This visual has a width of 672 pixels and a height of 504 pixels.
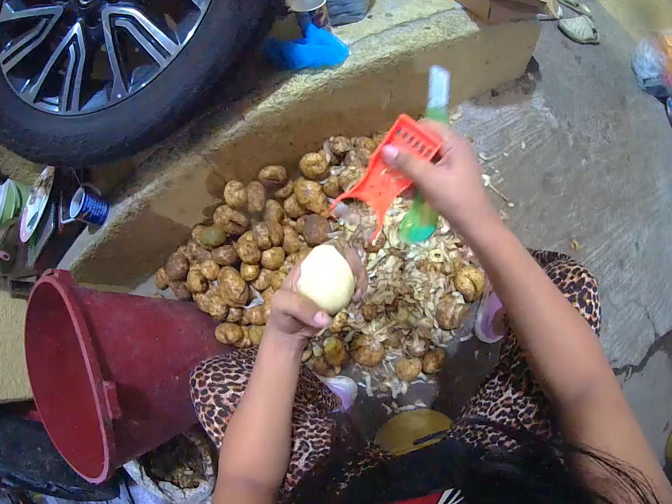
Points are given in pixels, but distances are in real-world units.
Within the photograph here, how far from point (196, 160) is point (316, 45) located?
35.0 centimetres

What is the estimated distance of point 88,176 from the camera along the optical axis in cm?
46.9

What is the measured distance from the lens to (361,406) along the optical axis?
71.2 cm

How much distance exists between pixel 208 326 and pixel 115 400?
42.0 centimetres

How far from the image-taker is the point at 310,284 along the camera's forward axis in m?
0.26

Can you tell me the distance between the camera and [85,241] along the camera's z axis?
57.1 centimetres

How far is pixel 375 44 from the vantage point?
1.646ft

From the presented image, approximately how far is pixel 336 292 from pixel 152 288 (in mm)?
886

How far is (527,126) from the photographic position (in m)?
0.68

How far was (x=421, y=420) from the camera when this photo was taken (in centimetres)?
58.3

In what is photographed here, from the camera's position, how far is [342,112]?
64.4cm

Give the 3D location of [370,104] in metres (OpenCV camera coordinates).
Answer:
(0.086, -0.360, 0.645)

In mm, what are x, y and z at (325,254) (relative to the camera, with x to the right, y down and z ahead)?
(-10, 3, 258)

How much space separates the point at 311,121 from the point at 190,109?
281mm

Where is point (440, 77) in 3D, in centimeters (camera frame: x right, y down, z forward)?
(10.8, -17.9, 24.4)

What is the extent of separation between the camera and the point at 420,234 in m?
0.67
